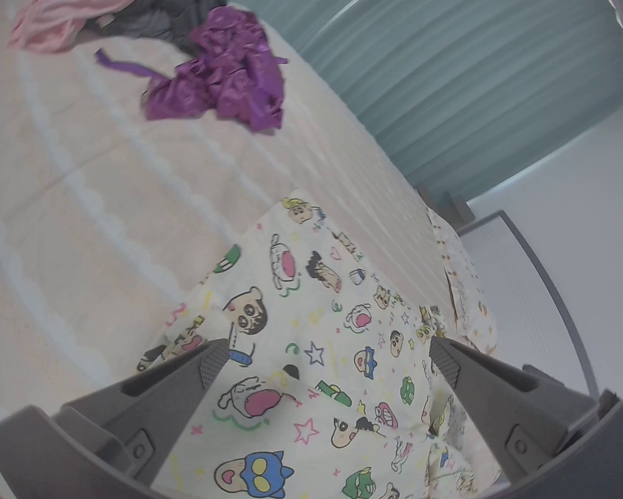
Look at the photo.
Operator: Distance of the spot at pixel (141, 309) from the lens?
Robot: ~0.125 metres
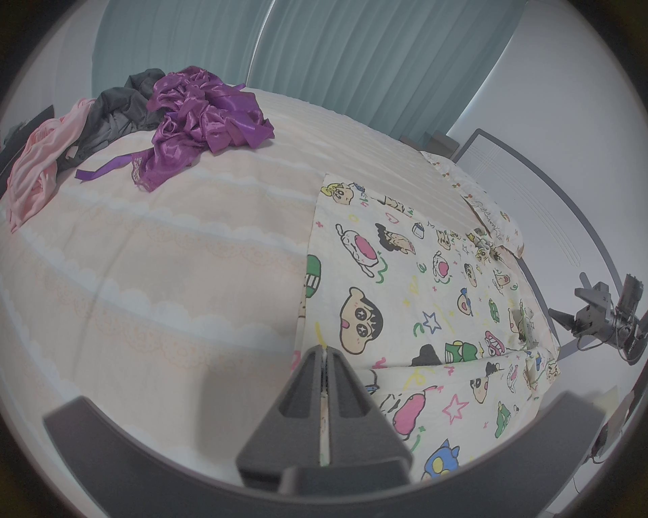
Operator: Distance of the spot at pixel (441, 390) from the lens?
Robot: ~0.092 metres
